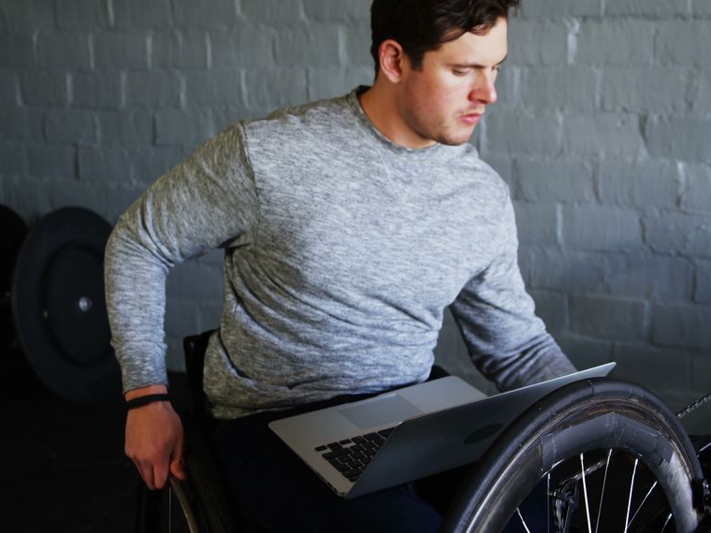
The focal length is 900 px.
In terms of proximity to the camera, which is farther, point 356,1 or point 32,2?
point 32,2

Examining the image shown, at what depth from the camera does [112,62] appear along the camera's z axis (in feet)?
9.01

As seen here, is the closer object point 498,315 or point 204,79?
point 498,315

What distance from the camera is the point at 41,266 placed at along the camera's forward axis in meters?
2.59

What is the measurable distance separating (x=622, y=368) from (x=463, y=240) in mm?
1038

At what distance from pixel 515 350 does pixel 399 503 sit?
49cm

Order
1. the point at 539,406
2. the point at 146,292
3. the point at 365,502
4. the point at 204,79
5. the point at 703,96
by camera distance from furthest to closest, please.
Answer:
the point at 204,79, the point at 703,96, the point at 146,292, the point at 365,502, the point at 539,406

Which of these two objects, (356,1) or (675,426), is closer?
(675,426)

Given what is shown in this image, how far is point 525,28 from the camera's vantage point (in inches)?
85.9

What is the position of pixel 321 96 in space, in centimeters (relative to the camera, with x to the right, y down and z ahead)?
(-9, -47, 247)

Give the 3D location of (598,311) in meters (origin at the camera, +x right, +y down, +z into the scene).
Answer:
(0.61, 0.11, 2.27)

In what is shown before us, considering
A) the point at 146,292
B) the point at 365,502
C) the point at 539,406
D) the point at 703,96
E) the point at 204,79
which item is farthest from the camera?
the point at 204,79

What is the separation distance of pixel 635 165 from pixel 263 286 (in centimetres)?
114

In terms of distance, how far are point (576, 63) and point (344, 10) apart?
2.09 feet

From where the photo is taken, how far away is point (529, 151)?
2256 mm

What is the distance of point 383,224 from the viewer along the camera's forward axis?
136 cm

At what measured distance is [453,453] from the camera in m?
1.11

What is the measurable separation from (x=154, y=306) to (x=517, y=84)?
1.22 m

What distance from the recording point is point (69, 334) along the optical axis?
8.68 feet

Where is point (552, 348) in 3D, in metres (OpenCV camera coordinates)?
(0.34, 0.14, 1.55)

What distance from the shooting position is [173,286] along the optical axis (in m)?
2.86

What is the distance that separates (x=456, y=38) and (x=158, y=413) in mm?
677

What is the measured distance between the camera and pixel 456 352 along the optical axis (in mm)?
2510
